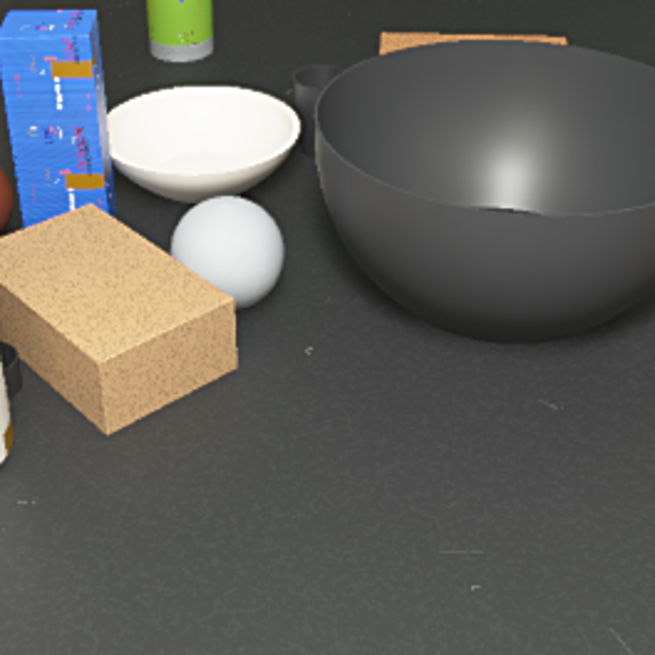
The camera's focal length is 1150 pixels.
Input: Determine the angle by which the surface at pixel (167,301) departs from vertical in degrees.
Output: 90
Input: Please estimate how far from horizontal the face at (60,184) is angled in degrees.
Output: 90
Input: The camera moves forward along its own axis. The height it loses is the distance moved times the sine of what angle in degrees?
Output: 36
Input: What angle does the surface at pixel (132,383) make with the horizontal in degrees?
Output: 90
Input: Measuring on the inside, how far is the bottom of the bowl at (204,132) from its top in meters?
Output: 0.04
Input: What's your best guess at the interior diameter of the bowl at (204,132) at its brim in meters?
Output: 0.14
